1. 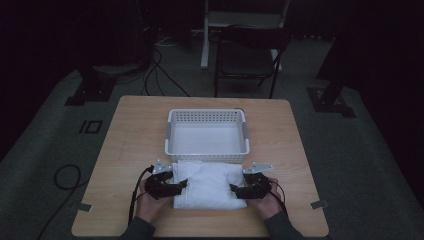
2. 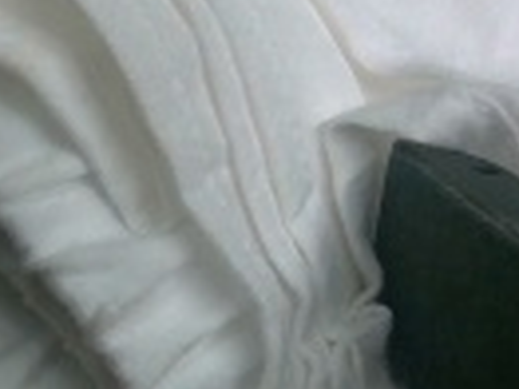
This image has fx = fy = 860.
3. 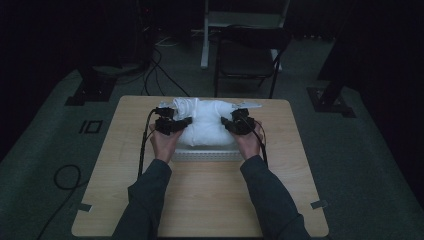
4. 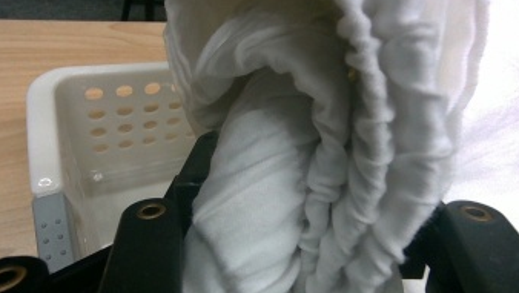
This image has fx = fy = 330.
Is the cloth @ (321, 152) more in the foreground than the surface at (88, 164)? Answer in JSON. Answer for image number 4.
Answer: {"result": true}
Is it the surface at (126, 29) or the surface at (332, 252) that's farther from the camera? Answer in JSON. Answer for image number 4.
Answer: {"result": "surface at (126, 29)"}
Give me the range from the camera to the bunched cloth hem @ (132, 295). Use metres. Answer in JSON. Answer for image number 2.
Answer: {"result_m": 0.084}
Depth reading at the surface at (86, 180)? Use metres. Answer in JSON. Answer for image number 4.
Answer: {"result_m": 0.215}
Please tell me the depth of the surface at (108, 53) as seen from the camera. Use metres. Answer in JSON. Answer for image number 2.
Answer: {"result_m": 0.086}
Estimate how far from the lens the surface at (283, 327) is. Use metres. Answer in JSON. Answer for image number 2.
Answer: {"result_m": 0.090}
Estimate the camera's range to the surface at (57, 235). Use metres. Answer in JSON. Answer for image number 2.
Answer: {"result_m": 0.082}
